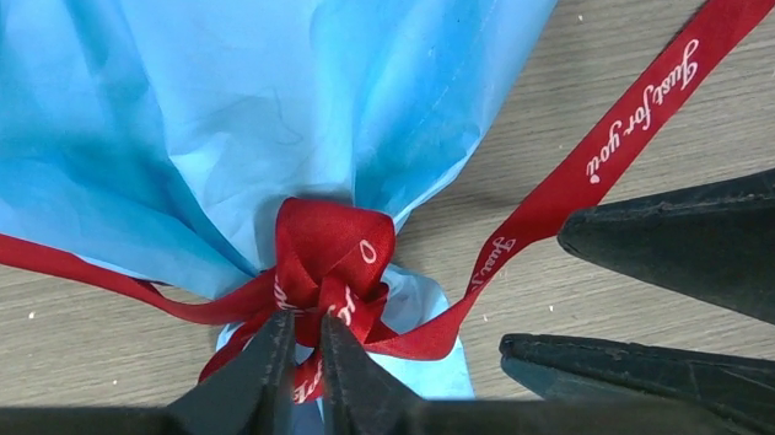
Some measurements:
jaw tip to the red ribbon at (334, 239) distance: 2.6 centimetres
